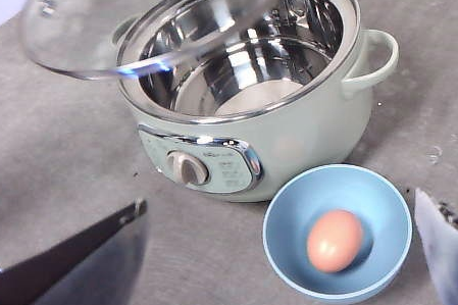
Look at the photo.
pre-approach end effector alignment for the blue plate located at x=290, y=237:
right 0.1 inches / down 6.6 inches
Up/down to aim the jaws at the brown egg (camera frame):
down
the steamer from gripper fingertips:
9.8 inches
